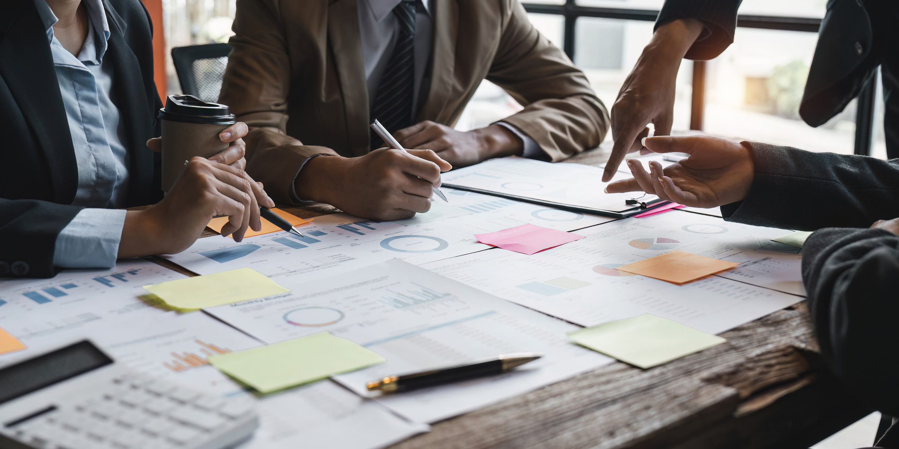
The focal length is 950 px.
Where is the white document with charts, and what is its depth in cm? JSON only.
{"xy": [374, 239], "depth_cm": 85.6}
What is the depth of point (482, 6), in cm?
129.5
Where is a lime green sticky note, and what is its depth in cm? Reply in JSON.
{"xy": [295, 361], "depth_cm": 60.0}
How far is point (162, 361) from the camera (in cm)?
59.9
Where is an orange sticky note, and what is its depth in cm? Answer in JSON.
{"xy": [677, 267], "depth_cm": 77.7}
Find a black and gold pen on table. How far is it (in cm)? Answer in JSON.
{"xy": [453, 373], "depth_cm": 58.1}
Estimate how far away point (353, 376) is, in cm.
58.8
